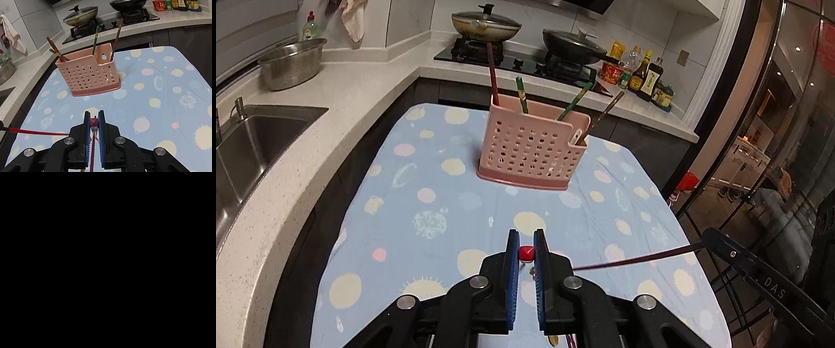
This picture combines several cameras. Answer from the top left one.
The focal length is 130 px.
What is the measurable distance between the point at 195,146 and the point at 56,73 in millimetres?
678

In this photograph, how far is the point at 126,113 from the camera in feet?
1.157

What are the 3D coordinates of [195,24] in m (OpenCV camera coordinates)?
(0.618, -0.408, 0.656)

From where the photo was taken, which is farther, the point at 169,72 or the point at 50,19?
the point at 50,19

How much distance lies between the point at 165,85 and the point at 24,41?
984 millimetres

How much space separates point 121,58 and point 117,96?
0.241 metres

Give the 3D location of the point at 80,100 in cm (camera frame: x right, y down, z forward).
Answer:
(-9.1, 5.2, 45.1)

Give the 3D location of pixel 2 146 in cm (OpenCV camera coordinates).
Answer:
(-39.1, 24.1, 34.3)

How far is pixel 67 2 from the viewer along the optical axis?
1.125 m

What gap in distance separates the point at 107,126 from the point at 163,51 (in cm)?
54.7

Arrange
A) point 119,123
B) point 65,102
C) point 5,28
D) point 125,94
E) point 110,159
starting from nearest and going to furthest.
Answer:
1. point 110,159
2. point 119,123
3. point 125,94
4. point 65,102
5. point 5,28

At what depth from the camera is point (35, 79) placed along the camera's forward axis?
0.623m

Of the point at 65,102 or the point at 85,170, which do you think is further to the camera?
the point at 65,102

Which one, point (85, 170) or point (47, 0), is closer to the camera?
point (85, 170)

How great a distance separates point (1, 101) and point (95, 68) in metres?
0.688

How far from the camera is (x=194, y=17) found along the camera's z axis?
0.666 metres

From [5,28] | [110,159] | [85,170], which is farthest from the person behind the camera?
[5,28]

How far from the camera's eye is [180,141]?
240mm

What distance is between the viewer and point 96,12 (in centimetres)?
96.3

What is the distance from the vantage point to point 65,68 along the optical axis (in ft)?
1.319

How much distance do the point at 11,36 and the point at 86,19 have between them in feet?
1.999

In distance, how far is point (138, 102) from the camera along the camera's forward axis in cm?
37.1

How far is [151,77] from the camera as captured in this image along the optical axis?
44.0 centimetres
